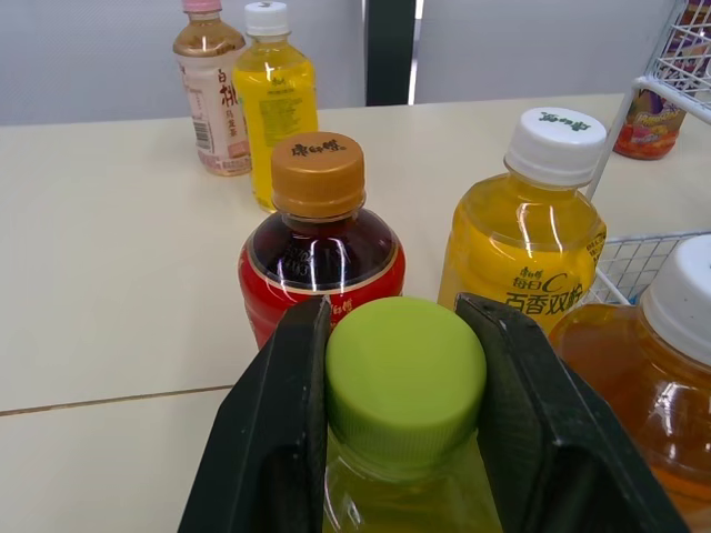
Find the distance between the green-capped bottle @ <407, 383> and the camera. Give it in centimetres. 8
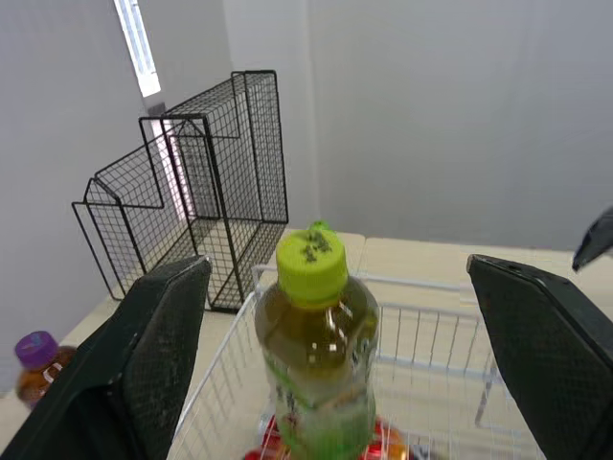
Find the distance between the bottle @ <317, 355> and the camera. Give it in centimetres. 17
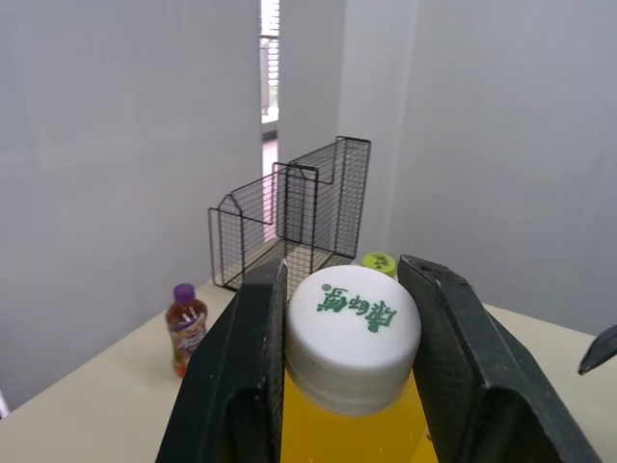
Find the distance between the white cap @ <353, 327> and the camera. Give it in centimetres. 8
